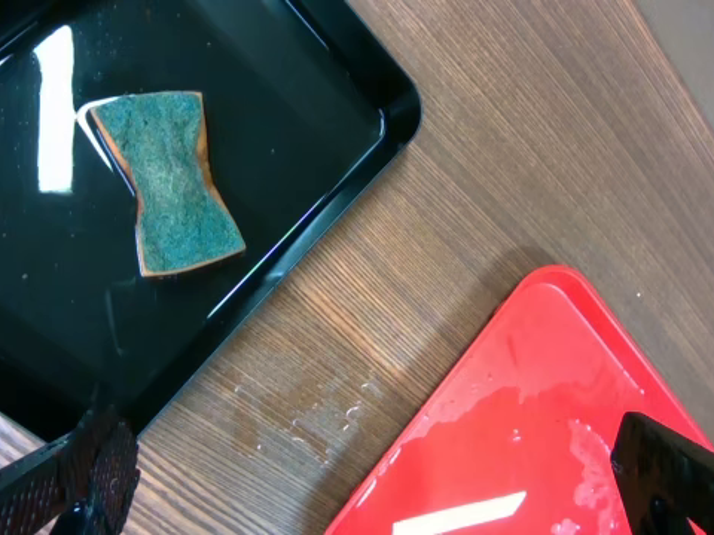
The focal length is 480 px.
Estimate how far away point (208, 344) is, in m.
0.274
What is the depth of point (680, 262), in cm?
44.5
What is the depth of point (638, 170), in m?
0.420
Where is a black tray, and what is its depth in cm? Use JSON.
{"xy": [27, 302], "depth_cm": 24.8}
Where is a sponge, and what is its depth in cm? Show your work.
Pixel: (150, 125)
Endpoints: (143, 95), (196, 268)
Span in pixels = √((196 − 143)² + (268 − 95)²) = 181 px
Physical span ≈ 9.0 cm
Distance = focal length × physical span / span in pixels = 480 × 9.0 / 181 = 23.9 cm
